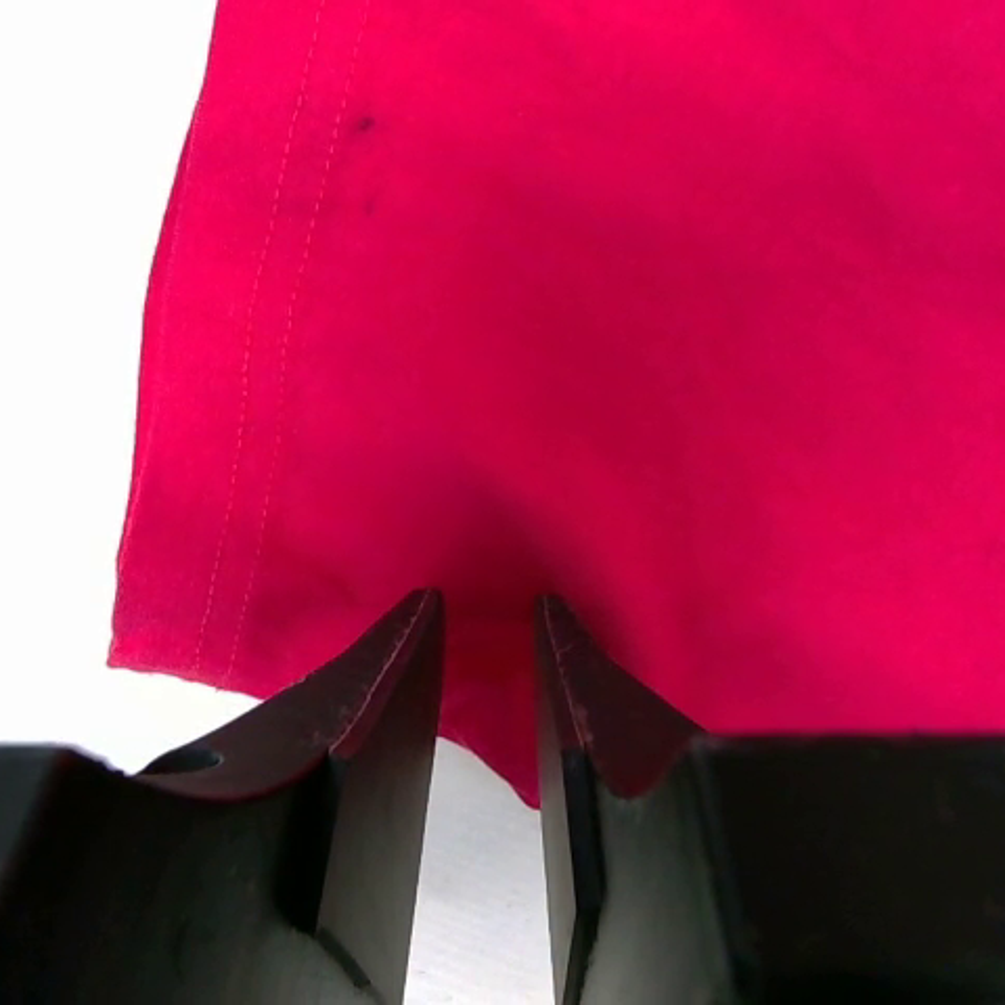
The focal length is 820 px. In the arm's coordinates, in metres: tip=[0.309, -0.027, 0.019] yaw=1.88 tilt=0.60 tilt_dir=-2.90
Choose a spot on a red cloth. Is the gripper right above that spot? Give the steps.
Red cloth: at (750, 325)
Where the gripper would land: (486, 601)
Error right in the picture ≈ 0.046 m
Error up in the picture ≈ 0.051 m
Picture right, in the arm's axes = (cos(yaw), sin(yaw)) = (cos(1.88), sin(1.88)) = (-0.304, 0.953)
Picture up, in the arm's axes = (-sin(yaw), cos(yaw)) = (-0.953, -0.304)
Move = error right × picture right + error up × picture up = 0.046 × (-0.304, 0.953) + 0.051 × (-0.953, -0.304) = (-0.063, 0.028) m
Target = tip + move = (0.309, -0.027) + (-0.063, 0.028) = (0.246, 0.001) m
Length of the move = √((-0.063)² + 0.028²) = 0.069 m
Lined up (within 0.02 m)? 0.069 ≥ 0.02, so no
